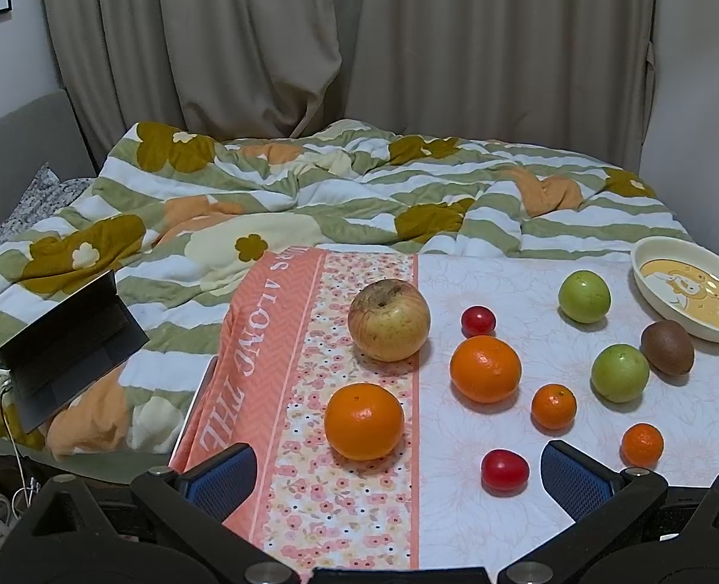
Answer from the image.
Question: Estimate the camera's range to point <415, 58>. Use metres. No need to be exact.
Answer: Around 1.41 metres.

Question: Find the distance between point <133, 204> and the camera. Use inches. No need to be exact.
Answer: It's roughly 41 inches from the lens.

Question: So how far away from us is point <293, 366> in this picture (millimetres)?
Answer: Roughly 400 millimetres from the viewpoint.

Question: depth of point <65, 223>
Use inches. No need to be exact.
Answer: Looks like 37 inches.

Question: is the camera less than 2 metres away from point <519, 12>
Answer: Yes.

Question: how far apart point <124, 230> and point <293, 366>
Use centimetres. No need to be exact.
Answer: About 79 centimetres, straight-line.

